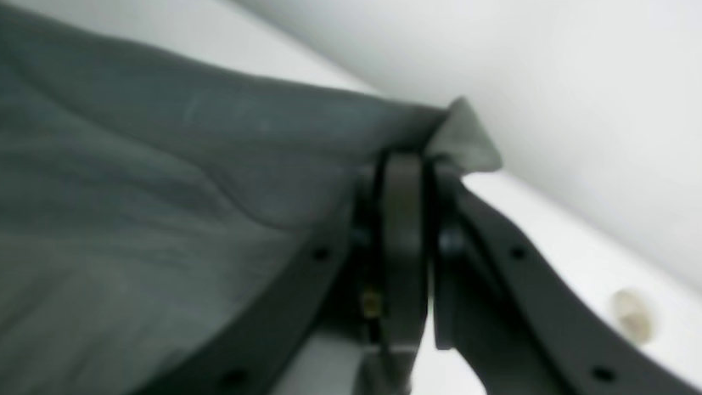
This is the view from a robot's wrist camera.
(1) The surface at x=458, y=299 vs the surface at x=359, y=27, which is nearer the lens?
Solution: The surface at x=458, y=299
(2) From the camera, how far is the surface at x=599, y=22, in centimeters?
Solution: 41.8 cm
(3) distance camera the surface at x=556, y=255
Measure in centimeters.
Solution: 54.0 cm
(4) depth of the surface at x=676, y=319
Measure in centimeters.
Solution: 53.2 cm
(5) Give me the range from the camera to the surface at x=614, y=313. Measure in centimeters.
Solution: 51.2 cm
